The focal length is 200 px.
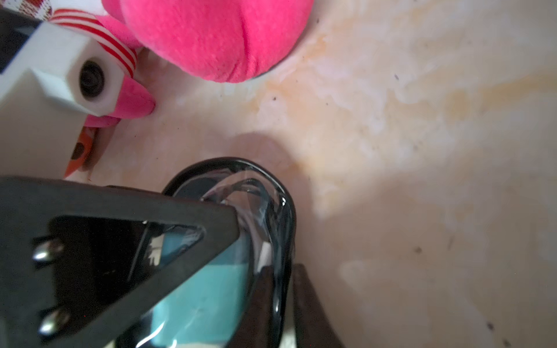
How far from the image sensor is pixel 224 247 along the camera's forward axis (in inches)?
3.43

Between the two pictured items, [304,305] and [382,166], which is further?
[382,166]

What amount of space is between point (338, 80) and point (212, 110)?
104 mm

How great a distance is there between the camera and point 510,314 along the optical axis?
69 mm

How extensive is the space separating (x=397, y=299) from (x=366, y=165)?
5.7 cm

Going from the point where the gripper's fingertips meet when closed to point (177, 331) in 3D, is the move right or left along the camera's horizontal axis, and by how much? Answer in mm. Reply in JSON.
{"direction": "left", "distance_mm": 46}

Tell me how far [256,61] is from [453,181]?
11.3 cm

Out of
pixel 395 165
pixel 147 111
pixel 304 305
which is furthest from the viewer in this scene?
pixel 147 111

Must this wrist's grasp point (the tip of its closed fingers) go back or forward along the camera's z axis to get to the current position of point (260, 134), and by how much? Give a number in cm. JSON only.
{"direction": "forward", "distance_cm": 4.0}

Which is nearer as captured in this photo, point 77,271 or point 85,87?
point 77,271

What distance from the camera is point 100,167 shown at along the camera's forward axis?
253 mm

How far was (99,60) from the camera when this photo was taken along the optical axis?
0.108 meters

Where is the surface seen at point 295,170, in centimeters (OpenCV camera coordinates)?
(0.9, 0.0, 11.8)

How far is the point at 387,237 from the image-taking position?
9.0 centimetres

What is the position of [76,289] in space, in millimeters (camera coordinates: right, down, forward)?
(-75, 41, 72)

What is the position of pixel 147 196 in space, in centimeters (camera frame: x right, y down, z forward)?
(-5.2, 0.9, 7.5)

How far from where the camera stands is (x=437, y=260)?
0.081 m

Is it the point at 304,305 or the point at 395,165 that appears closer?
the point at 304,305

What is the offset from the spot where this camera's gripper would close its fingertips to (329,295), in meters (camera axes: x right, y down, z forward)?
(0.024, 0.008, 0.003)

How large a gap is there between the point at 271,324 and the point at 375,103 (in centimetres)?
10.3

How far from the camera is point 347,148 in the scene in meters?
0.105

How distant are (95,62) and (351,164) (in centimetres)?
14.8

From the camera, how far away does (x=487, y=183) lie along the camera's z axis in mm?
77

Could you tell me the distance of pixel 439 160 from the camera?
0.281ft

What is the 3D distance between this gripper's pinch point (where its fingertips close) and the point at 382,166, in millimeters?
72

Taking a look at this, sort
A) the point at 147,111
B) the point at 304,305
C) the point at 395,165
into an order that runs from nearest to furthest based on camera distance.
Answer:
1. the point at 304,305
2. the point at 395,165
3. the point at 147,111
